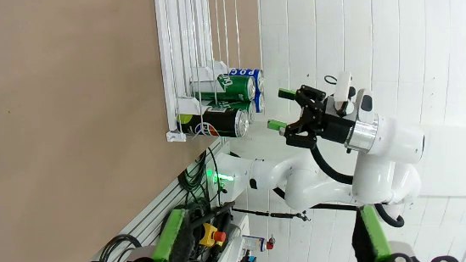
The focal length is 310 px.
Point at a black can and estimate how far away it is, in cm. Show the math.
Location: (223, 122)
Opposite edges: (178, 120), (248, 123)
Size in the image = sqrt((248 - 178)**2 + (123 - 120)**2) = 70 px
Real size ~ 13.7 cm
Depth = focal length * real size / size in the image = 310 * 13.7 / 70 = 60.7 cm
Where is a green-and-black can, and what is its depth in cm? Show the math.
Location: (233, 88)
Opposite edges: (193, 88), (255, 88)
Size in the image = 255 - 193 = 62 px
Real size ~ 13.0 cm
Depth = focal length * real size / size in the image = 310 * 13.0 / 62 = 65.0 cm
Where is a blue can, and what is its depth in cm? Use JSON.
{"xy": [257, 74], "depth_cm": 67.3}
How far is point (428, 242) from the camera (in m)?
2.025
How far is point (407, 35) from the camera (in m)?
1.685
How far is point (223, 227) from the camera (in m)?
1.218
